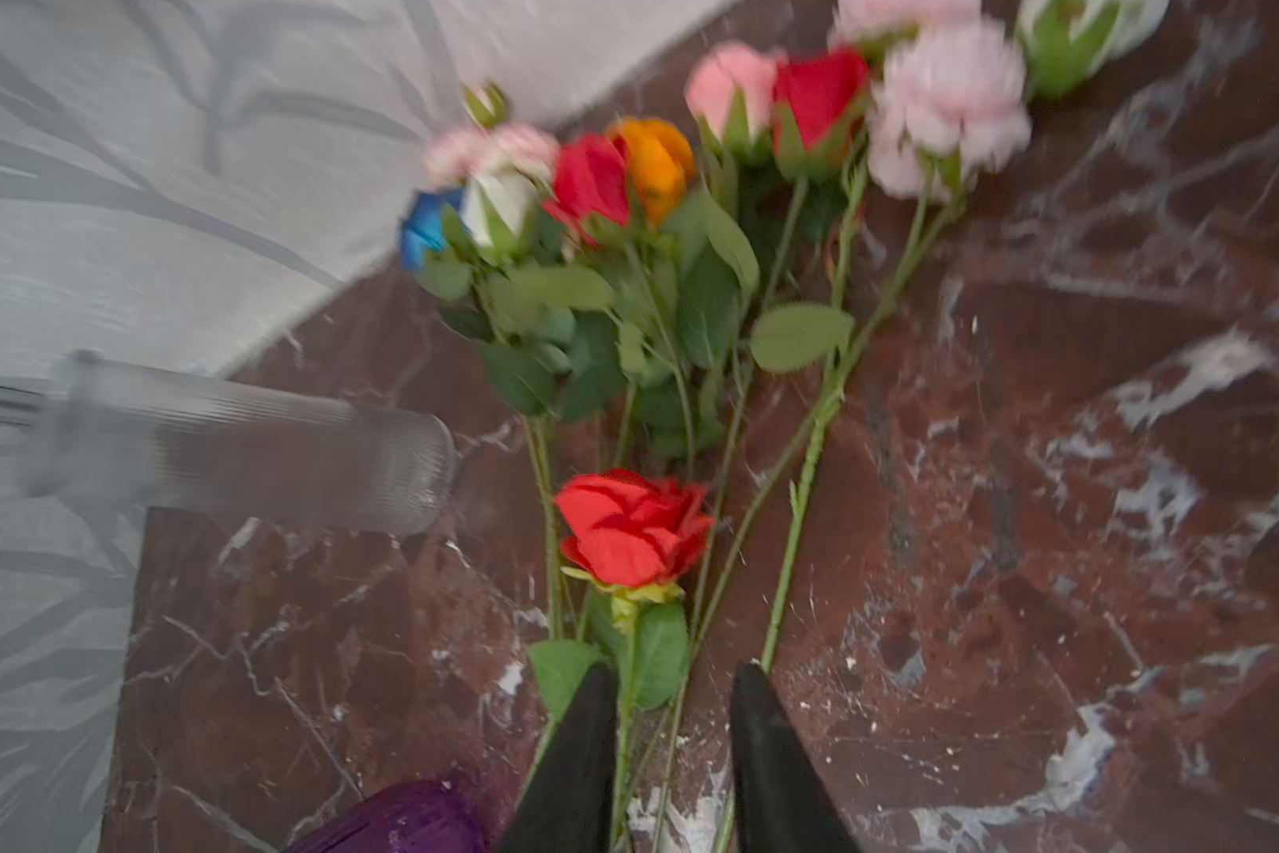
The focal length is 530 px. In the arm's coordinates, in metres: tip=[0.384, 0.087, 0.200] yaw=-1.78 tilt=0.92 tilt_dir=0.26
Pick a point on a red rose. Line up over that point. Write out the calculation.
Red rose: at (633, 529)
Where the gripper would land: (866, 614)
Error right in the image ≈ -0.087 m
Error up in the image ≈ 0.036 m
Image right, in the arm's axes = (cos(yaw), sin(yaw)) = (cos(-1.78), sin(-1.78)) = (-0.208, -0.978)
Image up, in the arm's axes = (-sin(yaw), cos(yaw)) = (0.978, -0.208)
Move = error right * image right + error up * image up = -0.087 * (-0.208, -0.978) + 0.036 * (0.978, -0.208) = (0.053, 0.078) m
Target = tip + move = (0.384, 0.087) + (0.053, 0.078) = (0.437, 0.165) m
Distance to move = sqrt(0.053^2 + 0.078^2) = 0.094 m
Lined up before moving (within 0.02 m)? 0.094 >= 0.02, so no
